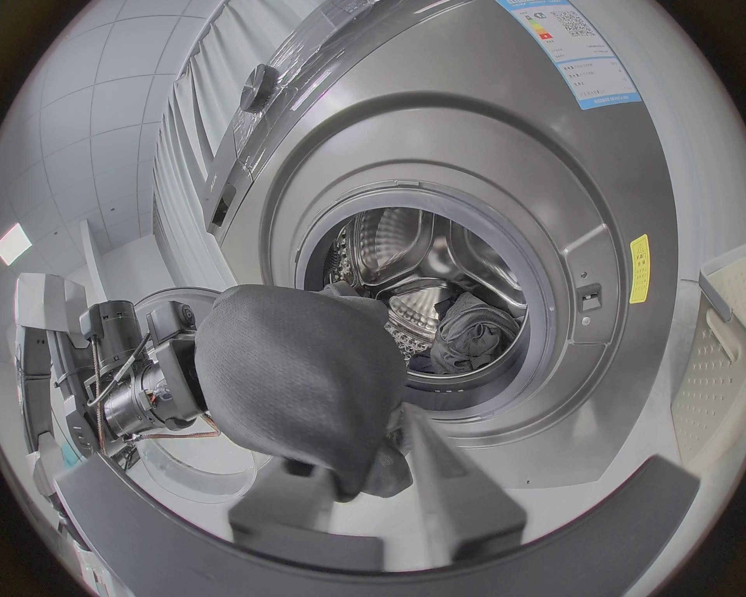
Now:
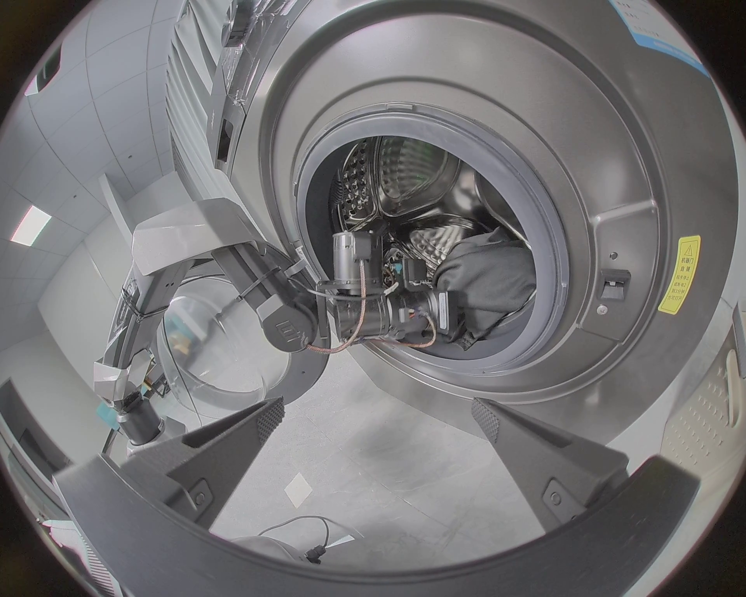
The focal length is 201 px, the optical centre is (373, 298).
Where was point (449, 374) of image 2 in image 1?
[457, 426]
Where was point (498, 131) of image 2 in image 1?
[485, 199]
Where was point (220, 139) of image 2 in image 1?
[218, 203]
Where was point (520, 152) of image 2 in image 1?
[502, 213]
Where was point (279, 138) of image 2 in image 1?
[283, 207]
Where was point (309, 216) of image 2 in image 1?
[306, 283]
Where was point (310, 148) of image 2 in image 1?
[318, 217]
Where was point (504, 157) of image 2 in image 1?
[492, 218]
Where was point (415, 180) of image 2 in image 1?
[391, 250]
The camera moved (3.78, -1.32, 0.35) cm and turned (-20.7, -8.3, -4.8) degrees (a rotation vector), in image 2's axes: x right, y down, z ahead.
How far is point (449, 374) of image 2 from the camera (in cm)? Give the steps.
Match in image 1: (457, 426)
Lens distortion: too large to triangulate
Estimated depth ~ 28.9 cm
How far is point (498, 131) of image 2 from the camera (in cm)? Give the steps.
Match in image 1: (485, 199)
Lens distortion: too large to triangulate
Estimated depth ~ 7.9 cm
